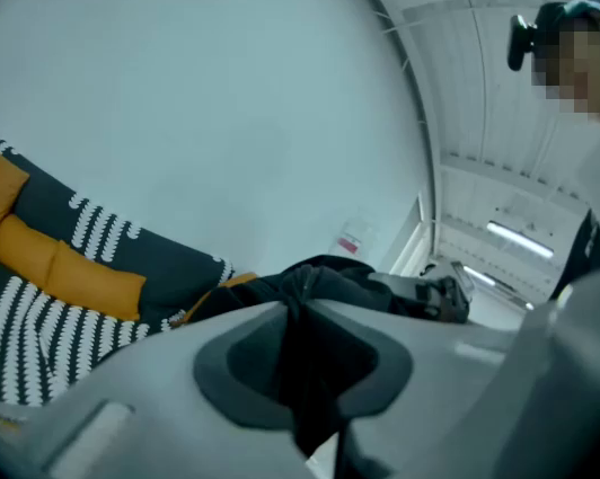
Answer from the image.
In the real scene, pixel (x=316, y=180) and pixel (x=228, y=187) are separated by 23.7 inches, point to point.
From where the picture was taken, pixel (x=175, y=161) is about 23.9 inches away.
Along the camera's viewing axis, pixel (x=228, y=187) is 31.8 inches out.
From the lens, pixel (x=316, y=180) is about 44.6 inches away.
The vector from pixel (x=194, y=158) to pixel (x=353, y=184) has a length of 47.4 inches.
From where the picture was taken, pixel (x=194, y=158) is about 25.6 inches away.
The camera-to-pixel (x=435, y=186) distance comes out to 99.9 inches.
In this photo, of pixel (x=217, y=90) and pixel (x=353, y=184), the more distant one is pixel (x=353, y=184).
